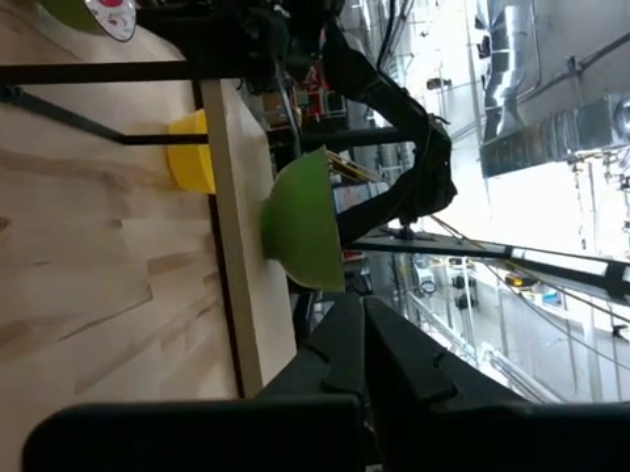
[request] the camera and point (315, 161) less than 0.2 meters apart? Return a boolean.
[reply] false
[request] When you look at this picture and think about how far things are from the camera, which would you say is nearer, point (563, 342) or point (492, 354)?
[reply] point (563, 342)
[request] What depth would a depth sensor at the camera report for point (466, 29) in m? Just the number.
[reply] 3.19
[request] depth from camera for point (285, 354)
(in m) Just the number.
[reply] 0.36
